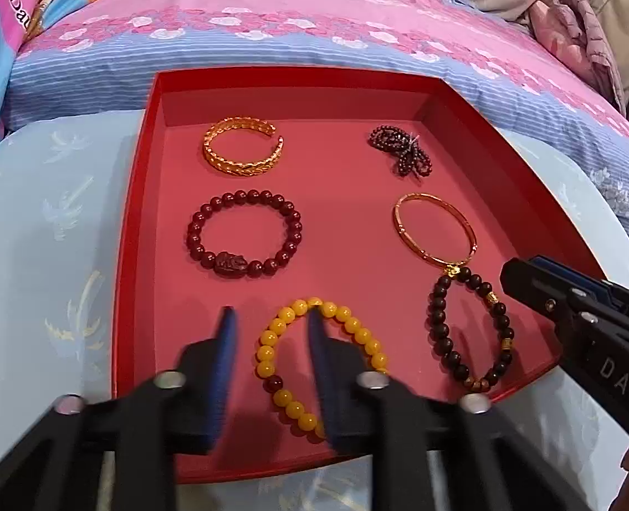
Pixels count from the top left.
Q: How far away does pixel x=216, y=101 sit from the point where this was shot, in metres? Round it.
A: 0.23 m.
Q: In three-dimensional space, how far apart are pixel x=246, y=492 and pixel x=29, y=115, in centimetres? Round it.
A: 40 cm.
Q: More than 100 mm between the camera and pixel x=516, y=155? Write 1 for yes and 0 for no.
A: 1
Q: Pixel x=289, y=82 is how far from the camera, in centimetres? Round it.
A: 23 cm.
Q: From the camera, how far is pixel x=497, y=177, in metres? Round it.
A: 0.22 m.
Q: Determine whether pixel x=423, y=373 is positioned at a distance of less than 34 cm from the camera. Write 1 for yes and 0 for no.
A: 1
